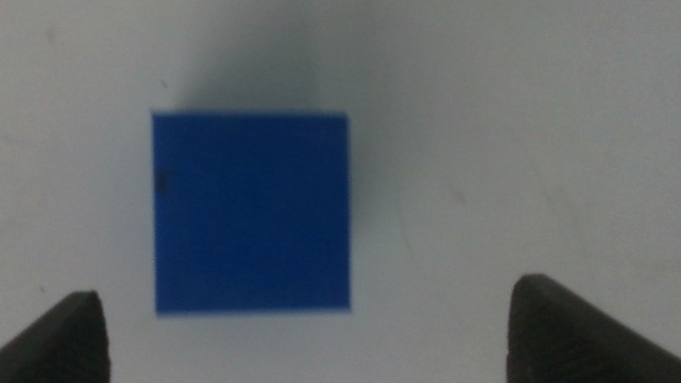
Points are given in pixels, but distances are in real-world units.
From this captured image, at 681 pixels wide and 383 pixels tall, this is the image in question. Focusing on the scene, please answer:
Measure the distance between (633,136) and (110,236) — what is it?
182 mm

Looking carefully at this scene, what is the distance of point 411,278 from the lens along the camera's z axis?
0.745 feet

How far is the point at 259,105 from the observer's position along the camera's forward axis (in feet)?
0.712

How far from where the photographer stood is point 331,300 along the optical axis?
0.168 m

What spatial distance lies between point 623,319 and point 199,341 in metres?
0.146

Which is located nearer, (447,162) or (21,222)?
(21,222)

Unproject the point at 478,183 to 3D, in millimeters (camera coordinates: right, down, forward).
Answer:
(47, -3, 230)

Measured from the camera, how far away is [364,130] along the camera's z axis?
223 mm

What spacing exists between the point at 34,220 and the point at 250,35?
0.092 m

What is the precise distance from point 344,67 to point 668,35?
0.380 feet

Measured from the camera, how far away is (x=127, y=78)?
210mm

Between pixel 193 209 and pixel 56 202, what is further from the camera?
pixel 56 202

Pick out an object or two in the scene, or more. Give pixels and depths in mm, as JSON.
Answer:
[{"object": "white table", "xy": [585, 94], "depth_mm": 235}]

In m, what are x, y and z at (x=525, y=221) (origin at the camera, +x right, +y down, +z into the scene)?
(0.063, 0.010, 0.233)

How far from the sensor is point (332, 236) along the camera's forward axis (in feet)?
0.550

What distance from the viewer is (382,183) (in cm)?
22.4

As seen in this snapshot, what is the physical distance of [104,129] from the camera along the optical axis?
0.209m

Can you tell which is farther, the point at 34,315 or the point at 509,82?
the point at 509,82
